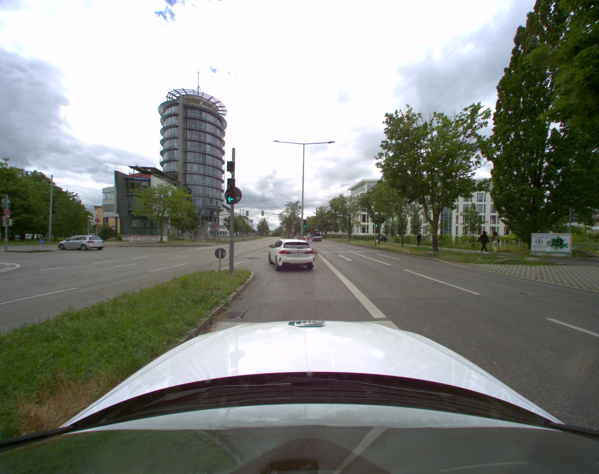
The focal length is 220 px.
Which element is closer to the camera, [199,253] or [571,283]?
[571,283]

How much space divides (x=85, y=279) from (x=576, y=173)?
26978mm

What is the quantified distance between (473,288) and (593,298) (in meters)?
2.27

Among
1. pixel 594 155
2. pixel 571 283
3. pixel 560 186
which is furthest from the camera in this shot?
pixel 594 155

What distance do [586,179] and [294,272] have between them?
62.8 ft

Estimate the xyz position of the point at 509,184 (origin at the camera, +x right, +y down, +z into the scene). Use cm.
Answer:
(1732, -421, 1883)

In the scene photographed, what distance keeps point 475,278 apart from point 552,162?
45.8ft

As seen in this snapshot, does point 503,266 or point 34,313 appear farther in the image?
point 503,266

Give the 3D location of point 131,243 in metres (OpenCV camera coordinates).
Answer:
(-28.35, 1.28, 36.80)

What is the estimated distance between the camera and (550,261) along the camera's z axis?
1148 centimetres

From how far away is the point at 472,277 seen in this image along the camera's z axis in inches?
315

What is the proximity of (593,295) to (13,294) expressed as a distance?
15.6 meters

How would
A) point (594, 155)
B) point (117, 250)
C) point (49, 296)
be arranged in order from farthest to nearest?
1. point (117, 250)
2. point (594, 155)
3. point (49, 296)

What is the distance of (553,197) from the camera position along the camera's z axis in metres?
15.3

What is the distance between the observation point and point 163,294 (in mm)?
5192

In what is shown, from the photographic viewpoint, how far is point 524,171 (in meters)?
15.5

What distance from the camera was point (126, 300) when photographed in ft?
15.6

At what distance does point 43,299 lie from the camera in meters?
5.85

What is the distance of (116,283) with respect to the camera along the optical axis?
25.9 feet

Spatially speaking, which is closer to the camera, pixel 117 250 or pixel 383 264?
pixel 383 264

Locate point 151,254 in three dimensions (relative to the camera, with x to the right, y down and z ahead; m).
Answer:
(-15.25, 1.80, 22.43)

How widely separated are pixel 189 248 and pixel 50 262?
56.9 ft

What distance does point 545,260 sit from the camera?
37.8 feet
